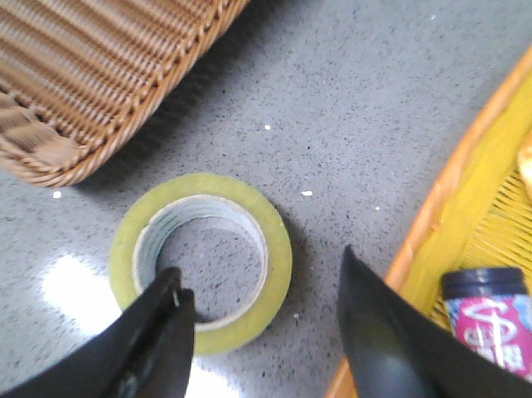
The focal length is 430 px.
### How far are the fingers' ends from the tape? Tell me briefly.
The tape is 16.3 centimeters away.

### Work out how the tool tip must move in its own frame to touch the brown basket near (81,55). Tell me briefly.
Should be 14.2 centimeters left, 4.1 centimeters up and 25.4 centimeters forward.

### How far in front of the end effector tip, along its axis, is the yellow basket near (478,220)? Tell me briefly.
The yellow basket near (478,220) is 17.1 centimeters ahead.

### Is the yellow basket near (478,220) on the gripper's right or left side? Tell me briefly.
Right for the yellow basket near (478,220).

